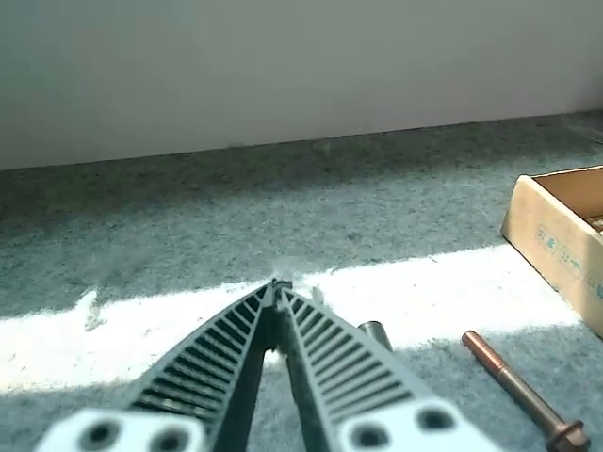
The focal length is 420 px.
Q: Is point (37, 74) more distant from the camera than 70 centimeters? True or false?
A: False.
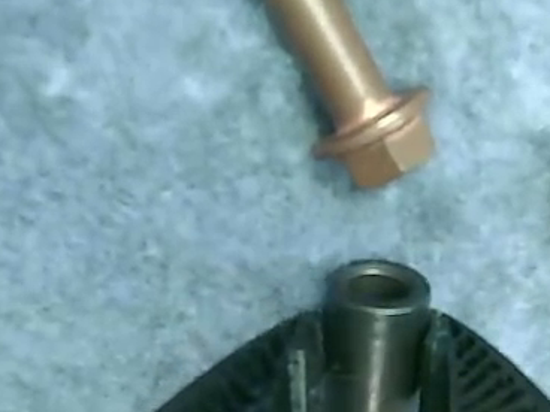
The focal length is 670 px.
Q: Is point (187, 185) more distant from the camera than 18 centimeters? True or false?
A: False.
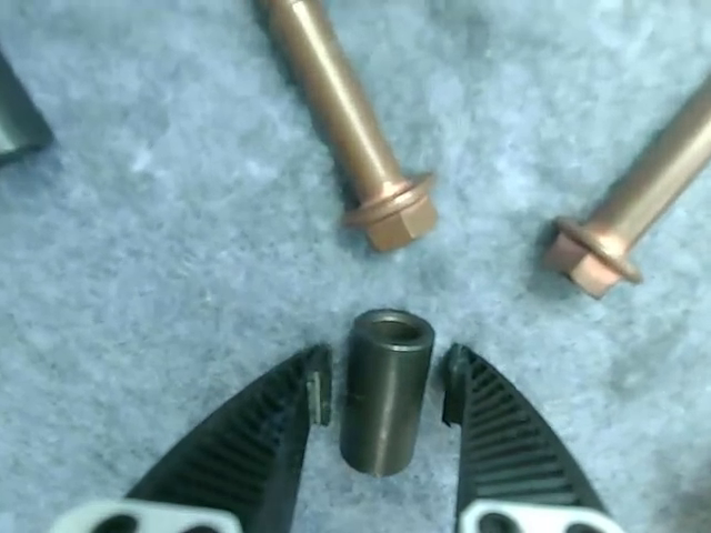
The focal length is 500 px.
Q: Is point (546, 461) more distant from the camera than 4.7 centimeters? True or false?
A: True.
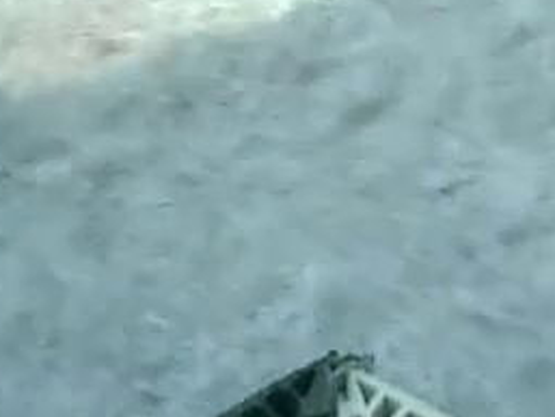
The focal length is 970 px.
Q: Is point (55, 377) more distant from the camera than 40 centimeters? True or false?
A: False.
